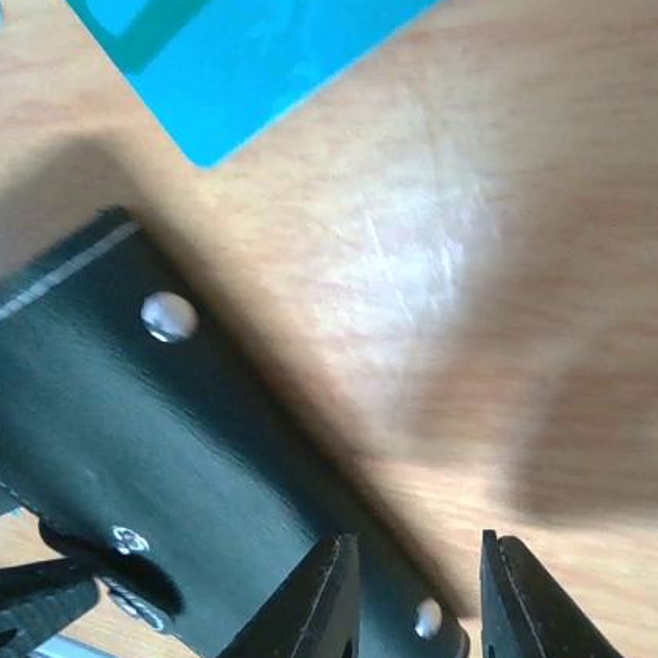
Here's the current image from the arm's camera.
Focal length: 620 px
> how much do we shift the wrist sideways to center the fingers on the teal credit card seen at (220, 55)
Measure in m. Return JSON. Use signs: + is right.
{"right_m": -0.022}
